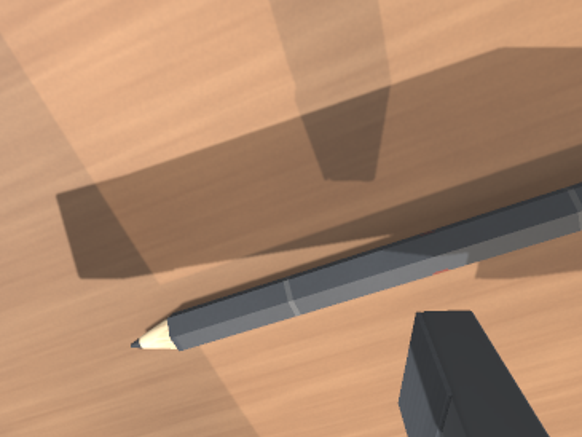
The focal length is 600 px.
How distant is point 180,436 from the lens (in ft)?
0.55

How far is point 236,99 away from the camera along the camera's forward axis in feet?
0.36

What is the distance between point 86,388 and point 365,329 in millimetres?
75

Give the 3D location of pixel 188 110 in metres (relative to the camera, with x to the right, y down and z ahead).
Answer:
(-0.019, -0.020, 0.111)

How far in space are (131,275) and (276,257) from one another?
0.109ft

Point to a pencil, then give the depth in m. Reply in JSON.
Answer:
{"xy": [466, 241], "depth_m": 0.122}

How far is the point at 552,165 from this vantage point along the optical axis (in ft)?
0.40

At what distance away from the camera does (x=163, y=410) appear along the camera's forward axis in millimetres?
162

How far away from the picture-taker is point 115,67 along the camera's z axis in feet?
0.34

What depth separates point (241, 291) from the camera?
136mm

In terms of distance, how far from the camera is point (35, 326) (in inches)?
5.53

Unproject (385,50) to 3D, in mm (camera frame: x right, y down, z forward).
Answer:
(16, -29, 107)

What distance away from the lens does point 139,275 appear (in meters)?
0.13
